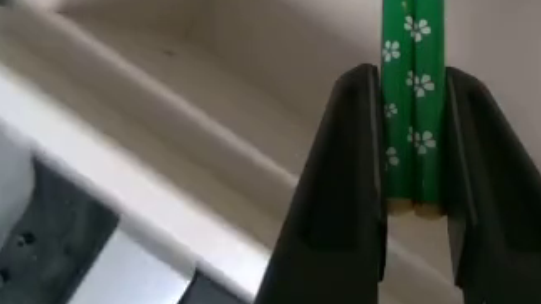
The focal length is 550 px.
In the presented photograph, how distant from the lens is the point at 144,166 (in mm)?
209

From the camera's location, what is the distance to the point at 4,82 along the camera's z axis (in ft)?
0.707

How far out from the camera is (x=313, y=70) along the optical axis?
1.104 feet

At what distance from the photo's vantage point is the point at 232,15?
1.141 ft

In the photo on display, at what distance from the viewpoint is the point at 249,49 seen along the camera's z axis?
348 mm

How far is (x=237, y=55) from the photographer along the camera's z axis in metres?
0.351

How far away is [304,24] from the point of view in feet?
1.097

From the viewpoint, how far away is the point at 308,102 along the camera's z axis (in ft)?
1.118
